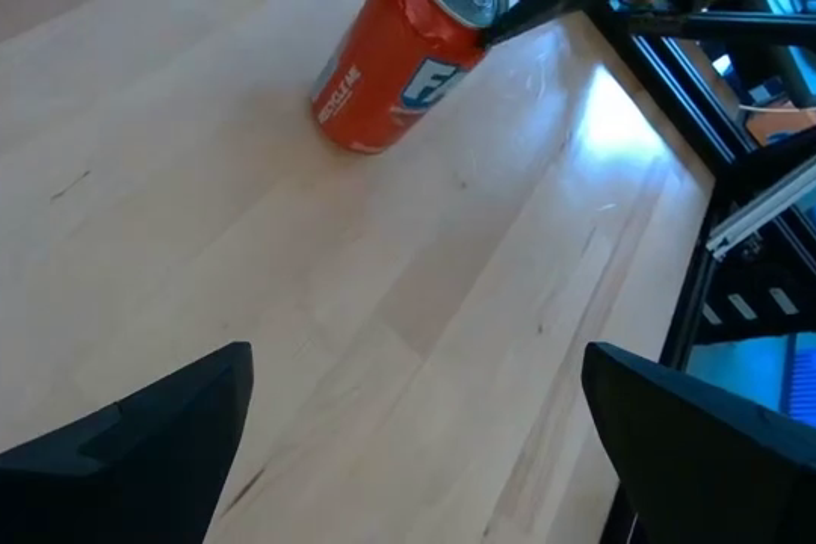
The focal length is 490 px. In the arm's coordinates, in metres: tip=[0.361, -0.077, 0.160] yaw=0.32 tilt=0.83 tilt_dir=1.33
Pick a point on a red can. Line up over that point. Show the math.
Red can: pixel (410, 50)
Going straight down, the gripper lands at: (223, 405)
Gap right in the picture ≈ 0.049 m
Gap up in the picture ≈ 0.163 m
Picture right, in the arm's axes = (cos(yaw), sin(yaw)) = (cos(0.32), sin(0.32)) = (0.949, 0.315)
Picture up, in the arm's axes = (-sin(yaw), cos(yaw)) = (-0.315, 0.949)
Move = gap right × picture right + gap up × picture up = 0.049 × (0.949, 0.315) + 0.163 × (-0.315, 0.949) = (-0.005, 0.170) m
Target = tip + move = (0.361, -0.077) + (-0.005, 0.170) = (0.356, 0.093) m
Distance to move = √((-0.005)² + 0.170²) = 0.170 m
Lined up already (within 0.02 m)? 0.170 ≥ 0.02, so no
